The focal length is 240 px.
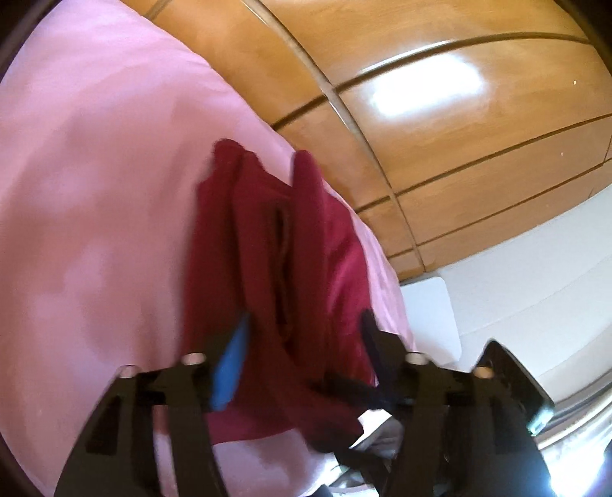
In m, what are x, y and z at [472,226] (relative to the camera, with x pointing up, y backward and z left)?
(0.109, -0.836, -0.732)

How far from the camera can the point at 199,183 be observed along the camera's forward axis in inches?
7.73

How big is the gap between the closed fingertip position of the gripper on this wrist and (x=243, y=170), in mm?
149

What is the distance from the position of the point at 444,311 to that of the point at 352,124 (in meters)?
1.076

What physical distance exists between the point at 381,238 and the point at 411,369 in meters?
0.884

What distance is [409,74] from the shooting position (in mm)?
356

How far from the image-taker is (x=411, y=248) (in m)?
0.976

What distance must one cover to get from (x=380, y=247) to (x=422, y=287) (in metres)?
0.496

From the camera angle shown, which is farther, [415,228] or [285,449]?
[415,228]

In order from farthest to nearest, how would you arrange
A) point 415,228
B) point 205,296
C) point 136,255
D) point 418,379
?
point 415,228 > point 205,296 > point 136,255 > point 418,379

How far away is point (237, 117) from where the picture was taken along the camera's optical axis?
0.292 m

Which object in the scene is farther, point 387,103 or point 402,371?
point 387,103

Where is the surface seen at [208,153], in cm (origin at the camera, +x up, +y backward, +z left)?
(10.4, -22.1, 10.4)

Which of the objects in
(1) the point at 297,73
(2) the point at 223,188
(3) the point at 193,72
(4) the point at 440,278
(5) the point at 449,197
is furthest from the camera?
(4) the point at 440,278

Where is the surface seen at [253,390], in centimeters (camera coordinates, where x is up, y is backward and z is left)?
(-9.2, -13.3, 3.4)

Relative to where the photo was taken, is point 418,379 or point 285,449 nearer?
point 418,379

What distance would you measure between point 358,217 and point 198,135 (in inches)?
23.15

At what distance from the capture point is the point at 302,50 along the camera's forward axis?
0.324 m

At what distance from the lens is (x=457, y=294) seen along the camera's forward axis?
1090 mm

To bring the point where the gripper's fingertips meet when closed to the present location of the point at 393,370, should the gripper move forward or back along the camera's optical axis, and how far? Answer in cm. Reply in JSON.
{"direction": "back", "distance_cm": 5.9}

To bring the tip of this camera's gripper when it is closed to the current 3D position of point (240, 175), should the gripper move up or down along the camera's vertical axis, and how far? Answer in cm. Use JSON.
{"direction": "up", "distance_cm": 10.6}

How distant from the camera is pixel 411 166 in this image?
58.9 centimetres

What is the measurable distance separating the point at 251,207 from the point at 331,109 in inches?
15.59

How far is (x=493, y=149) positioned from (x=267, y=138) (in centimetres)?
66.4

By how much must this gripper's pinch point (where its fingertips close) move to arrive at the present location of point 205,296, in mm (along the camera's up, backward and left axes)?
(3, -19, 68)

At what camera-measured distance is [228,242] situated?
0.175 meters

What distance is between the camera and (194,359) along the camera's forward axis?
7.3cm
